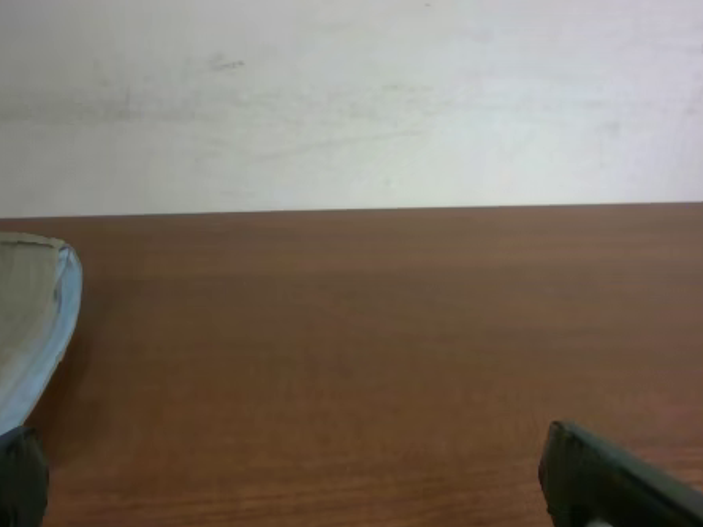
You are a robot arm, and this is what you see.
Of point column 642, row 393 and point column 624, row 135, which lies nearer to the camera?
Looks like point column 642, row 393.
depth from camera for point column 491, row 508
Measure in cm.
Depth: 28.7 centimetres.
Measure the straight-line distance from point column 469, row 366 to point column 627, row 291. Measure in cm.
About 20.3 centimetres, straight-line.
